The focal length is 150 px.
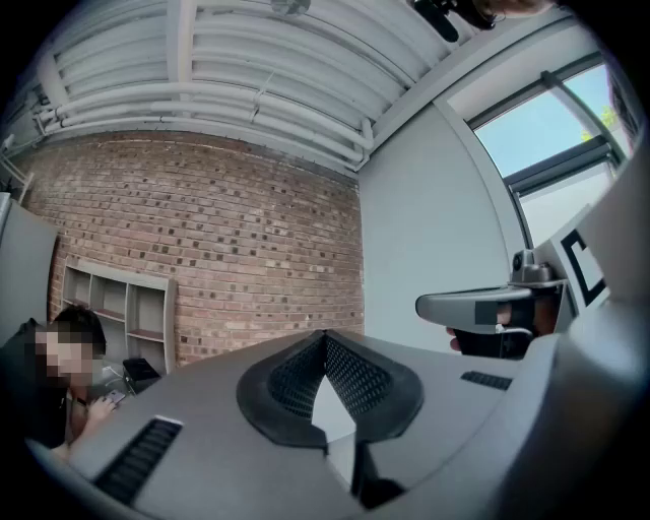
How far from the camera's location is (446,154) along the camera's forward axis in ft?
2.790

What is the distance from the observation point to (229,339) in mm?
775

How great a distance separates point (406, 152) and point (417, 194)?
1.564ft

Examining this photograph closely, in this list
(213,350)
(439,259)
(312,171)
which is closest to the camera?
(213,350)

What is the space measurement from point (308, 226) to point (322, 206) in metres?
0.256

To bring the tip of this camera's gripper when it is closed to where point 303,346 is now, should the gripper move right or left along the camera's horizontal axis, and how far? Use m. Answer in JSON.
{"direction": "left", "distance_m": 0.021}

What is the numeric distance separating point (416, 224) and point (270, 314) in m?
1.203

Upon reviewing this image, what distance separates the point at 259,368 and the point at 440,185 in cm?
133.7

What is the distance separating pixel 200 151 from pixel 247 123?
43.3 centimetres

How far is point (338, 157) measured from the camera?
4.262 feet

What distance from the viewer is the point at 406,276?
1043mm

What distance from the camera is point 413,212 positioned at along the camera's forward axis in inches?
41.75

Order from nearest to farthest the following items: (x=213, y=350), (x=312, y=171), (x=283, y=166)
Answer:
1. (x=213, y=350)
2. (x=283, y=166)
3. (x=312, y=171)

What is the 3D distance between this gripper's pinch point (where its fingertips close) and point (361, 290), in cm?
126.7

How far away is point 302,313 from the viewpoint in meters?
1.029

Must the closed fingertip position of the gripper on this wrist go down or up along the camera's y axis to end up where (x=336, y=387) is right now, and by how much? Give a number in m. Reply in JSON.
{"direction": "down", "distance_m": 0.034}

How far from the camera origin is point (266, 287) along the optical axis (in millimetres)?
951

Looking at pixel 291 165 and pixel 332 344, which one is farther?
pixel 291 165

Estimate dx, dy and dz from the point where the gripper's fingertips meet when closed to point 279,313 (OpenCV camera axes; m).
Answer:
(-0.302, 0.305, 0.846)

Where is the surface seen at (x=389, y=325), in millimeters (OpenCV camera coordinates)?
(500, 516, 1081)

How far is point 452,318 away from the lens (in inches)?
3.93

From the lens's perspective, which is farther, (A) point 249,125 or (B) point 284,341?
(A) point 249,125

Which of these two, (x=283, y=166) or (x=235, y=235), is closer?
(x=235, y=235)

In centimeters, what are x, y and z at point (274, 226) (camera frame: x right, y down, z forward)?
(-35.6, -22.8, 105.6)

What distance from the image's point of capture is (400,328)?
3.286ft

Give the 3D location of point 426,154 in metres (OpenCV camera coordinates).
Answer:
(0.836, -0.860, 0.990)

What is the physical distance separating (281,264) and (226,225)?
1.473ft
